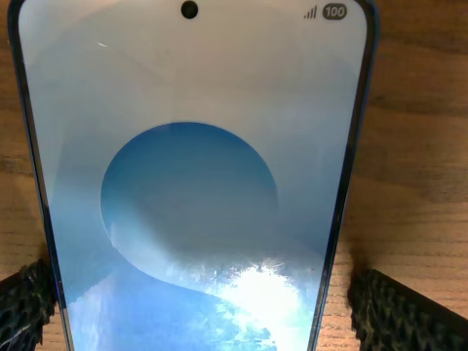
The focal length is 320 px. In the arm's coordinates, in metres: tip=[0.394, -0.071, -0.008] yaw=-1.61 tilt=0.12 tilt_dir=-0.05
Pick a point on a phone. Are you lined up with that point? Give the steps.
Phone: at (192, 96)
Going straight down, the gripper lands at: (198, 287)
Error right in the image: about -0.002 m
Error up in the image: about 0.057 m
Image right, in the arm's axes = (cos(yaw), sin(yaw)) = (cos(-1.61), sin(-1.61)) = (-0.039, -0.999)
Image up, in the arm's axes = (-sin(yaw), cos(yaw)) = (0.999, -0.039)
Move = error right * image right + error up * image up = -0.002 * (-0.039, -0.999) + 0.057 * (0.999, -0.039) = (0.057, 0.000) m
Goal = tip + move = (0.394, -0.071) + (0.057, 0.000) = (0.451, -0.071) m
Length of the move = sqrt(0.057^2 + 0.000^2) = 0.057 m
Lined up (within 0.02 m)? 0.057 >= 0.02, so no
